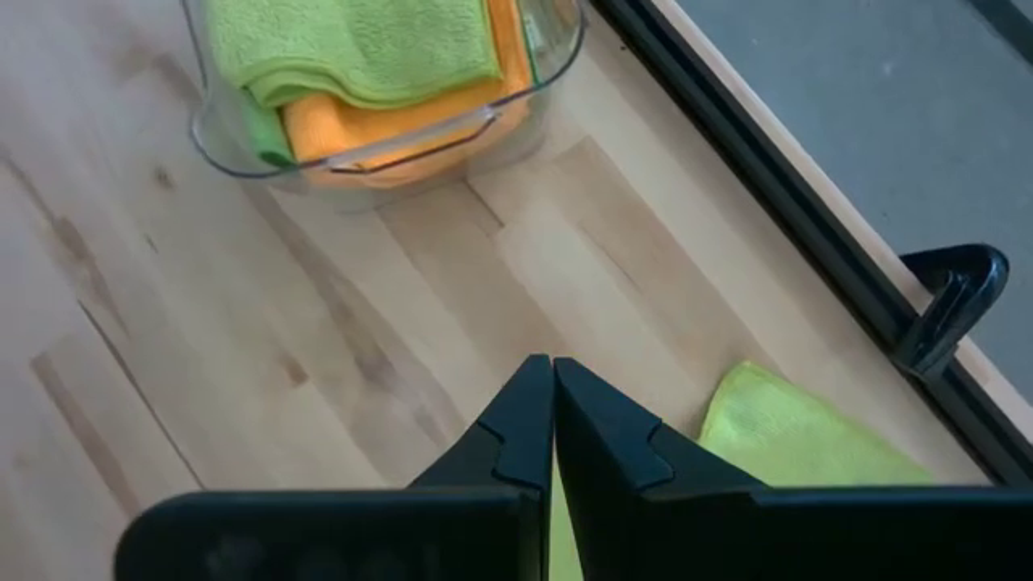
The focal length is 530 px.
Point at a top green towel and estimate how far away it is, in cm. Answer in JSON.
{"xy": [384, 54], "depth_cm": 24.9}
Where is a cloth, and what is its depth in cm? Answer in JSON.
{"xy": [267, 136], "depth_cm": 24.4}
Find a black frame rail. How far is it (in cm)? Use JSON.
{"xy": [948, 388], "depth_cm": 27.8}
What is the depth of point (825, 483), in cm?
28.2
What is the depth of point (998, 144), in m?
1.16
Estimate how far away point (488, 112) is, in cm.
25.1
